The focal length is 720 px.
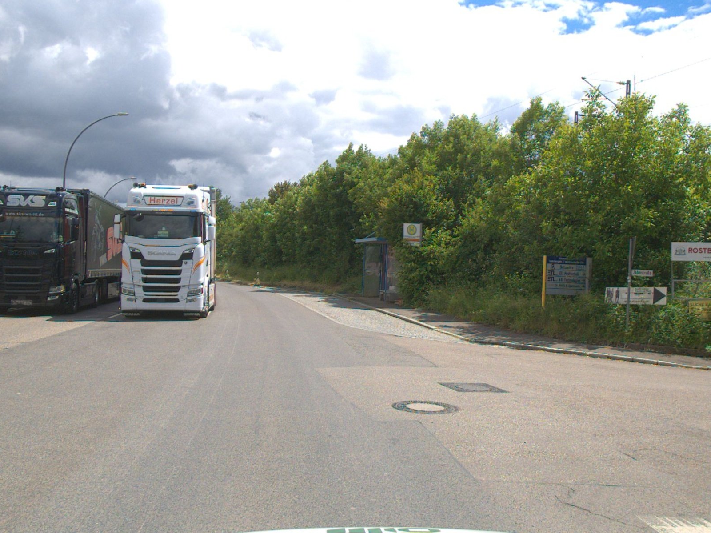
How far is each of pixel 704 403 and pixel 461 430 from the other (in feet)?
16.2

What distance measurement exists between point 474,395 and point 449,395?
0.33 meters

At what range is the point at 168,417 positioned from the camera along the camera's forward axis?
749 centimetres

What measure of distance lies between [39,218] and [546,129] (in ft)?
58.1

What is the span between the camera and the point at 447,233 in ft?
101

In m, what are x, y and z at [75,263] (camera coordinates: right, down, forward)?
(-9.02, -0.11, 22.97)

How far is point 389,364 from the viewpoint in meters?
12.3

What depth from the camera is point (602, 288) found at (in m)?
20.3

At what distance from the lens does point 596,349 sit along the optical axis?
17061 mm

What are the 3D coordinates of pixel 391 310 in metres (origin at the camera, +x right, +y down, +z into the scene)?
(1.42, 1.65, 28.27)

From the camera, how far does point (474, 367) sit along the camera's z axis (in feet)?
40.5

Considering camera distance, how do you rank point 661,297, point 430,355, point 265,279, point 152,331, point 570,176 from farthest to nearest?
point 265,279 > point 570,176 > point 661,297 > point 152,331 > point 430,355

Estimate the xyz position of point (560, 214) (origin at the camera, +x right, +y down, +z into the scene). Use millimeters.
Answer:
(6536, -1596, 23004)

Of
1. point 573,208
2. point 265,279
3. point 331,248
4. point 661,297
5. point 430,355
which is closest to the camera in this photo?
point 430,355

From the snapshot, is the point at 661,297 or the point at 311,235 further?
the point at 311,235

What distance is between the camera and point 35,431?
21.8 feet

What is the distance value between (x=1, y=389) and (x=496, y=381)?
22.4 ft

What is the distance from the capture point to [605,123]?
20.5 metres

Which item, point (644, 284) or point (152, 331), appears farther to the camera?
point (644, 284)

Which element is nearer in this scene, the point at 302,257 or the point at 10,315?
the point at 10,315

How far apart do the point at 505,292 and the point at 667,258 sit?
5.72 m

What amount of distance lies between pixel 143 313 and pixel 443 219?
14430 millimetres

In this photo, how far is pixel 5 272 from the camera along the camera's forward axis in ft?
70.7
